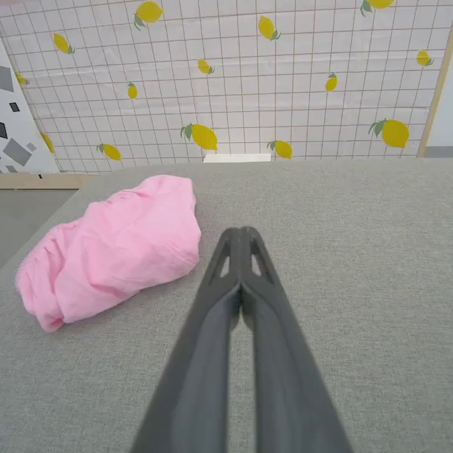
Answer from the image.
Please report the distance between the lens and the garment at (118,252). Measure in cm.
24.7
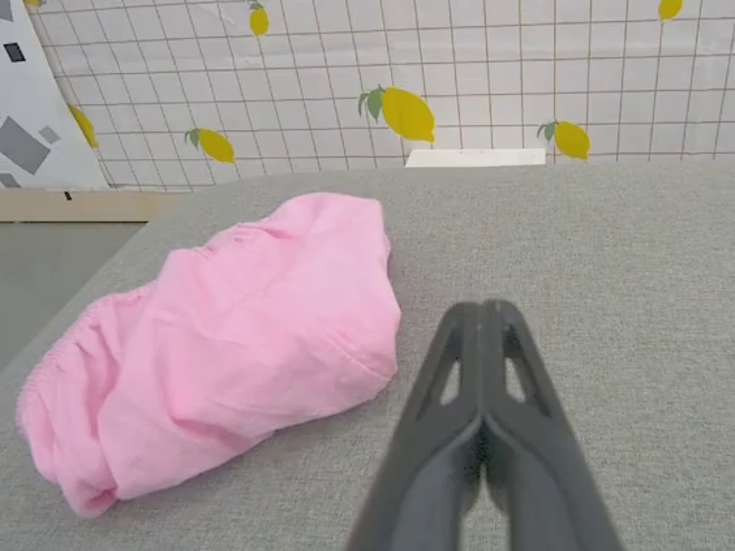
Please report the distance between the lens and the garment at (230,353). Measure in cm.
24.7
